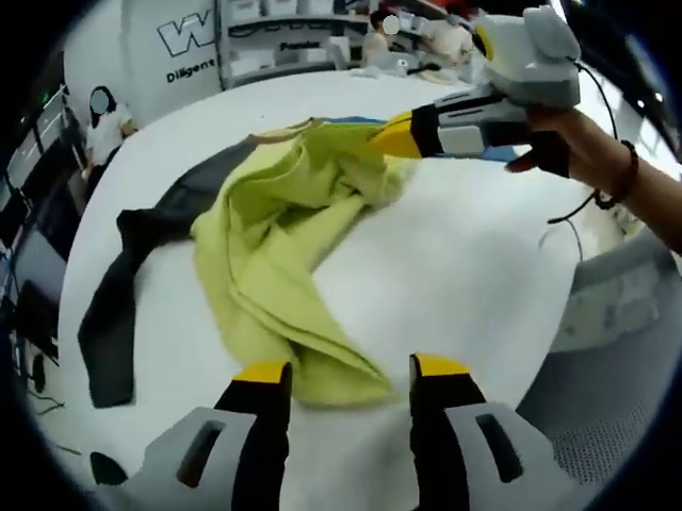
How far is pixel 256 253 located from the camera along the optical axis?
178 mm

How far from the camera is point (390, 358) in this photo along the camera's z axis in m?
0.140

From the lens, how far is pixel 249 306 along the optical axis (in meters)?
0.144

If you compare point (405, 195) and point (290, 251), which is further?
point (405, 195)

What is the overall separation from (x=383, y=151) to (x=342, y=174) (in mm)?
52

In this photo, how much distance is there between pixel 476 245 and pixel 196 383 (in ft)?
0.904

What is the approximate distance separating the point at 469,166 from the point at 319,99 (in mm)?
404

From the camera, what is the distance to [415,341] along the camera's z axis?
0.147 metres

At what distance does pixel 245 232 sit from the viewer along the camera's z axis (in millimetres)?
179

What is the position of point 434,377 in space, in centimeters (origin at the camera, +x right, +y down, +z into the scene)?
(3.8, 5.3, 8.2)

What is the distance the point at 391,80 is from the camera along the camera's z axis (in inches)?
29.47

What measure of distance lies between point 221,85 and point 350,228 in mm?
2622

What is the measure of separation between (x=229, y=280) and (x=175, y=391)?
0.338ft

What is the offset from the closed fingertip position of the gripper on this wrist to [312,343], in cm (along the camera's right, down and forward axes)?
(-1.8, 0.4, 0.8)

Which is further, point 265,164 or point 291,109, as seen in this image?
point 291,109

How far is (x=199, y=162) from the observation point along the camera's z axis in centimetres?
28.7

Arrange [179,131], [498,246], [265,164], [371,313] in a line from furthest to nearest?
[179,131] → [265,164] → [498,246] → [371,313]

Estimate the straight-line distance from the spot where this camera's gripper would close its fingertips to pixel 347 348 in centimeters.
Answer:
1.2

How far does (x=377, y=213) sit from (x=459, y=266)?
0.094 metres

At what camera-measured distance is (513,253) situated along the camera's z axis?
19.8 centimetres

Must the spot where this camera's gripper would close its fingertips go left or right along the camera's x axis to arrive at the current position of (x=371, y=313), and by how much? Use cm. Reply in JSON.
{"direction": "right", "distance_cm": 2.1}

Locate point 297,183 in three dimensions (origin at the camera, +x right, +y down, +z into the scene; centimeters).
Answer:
(-4.1, -6.1, 18.4)

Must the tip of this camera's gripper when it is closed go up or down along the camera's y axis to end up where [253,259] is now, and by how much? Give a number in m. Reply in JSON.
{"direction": "up", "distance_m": 0.047}

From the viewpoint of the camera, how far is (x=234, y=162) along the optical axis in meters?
0.271

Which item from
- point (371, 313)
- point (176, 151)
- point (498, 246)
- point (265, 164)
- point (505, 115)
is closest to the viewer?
point (505, 115)

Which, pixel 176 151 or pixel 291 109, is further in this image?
pixel 291 109

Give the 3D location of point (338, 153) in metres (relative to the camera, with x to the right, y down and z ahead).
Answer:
(-0.007, -0.092, 0.192)
